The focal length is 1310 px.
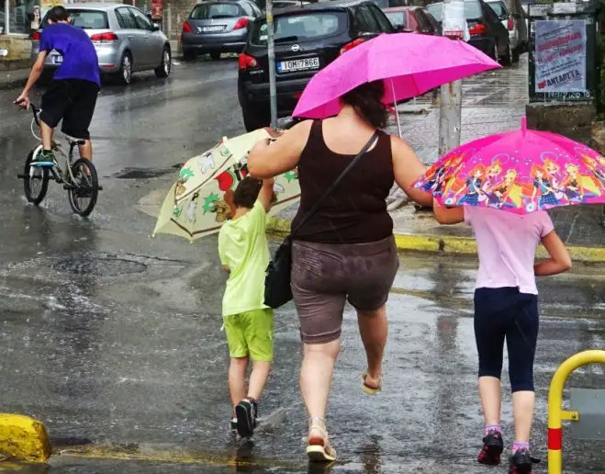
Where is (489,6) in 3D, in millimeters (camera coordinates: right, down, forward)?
(4222, -5184, 29641)

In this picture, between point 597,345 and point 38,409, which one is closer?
point 38,409

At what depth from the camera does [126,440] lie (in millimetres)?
6664

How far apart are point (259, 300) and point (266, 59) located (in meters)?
12.3

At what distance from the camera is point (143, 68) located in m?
27.5

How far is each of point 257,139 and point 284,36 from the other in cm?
1247

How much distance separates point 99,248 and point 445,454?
5.90 m

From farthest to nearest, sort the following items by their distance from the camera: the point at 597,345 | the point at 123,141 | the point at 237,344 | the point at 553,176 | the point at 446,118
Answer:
the point at 123,141 → the point at 446,118 → the point at 597,345 → the point at 237,344 → the point at 553,176

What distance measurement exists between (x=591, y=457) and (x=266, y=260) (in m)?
1.87

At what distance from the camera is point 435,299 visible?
9812 millimetres

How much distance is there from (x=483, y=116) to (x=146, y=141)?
16.5ft

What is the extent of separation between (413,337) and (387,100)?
2.68m

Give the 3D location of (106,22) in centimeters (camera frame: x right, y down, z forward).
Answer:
(-387, -425, 2605)

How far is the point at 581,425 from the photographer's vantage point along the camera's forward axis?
16.9 ft

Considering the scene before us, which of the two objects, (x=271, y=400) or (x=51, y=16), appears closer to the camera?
(x=271, y=400)

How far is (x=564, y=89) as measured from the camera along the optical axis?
54.0 feet

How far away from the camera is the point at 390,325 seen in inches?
354

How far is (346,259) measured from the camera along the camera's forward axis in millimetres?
5859

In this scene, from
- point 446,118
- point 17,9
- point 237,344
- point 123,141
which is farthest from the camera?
point 17,9

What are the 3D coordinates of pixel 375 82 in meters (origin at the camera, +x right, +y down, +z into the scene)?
(0.33, -0.70, 5.92)

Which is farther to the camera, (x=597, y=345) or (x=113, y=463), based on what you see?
(x=597, y=345)

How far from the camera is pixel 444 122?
12922 millimetres

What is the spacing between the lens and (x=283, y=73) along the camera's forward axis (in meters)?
18.5
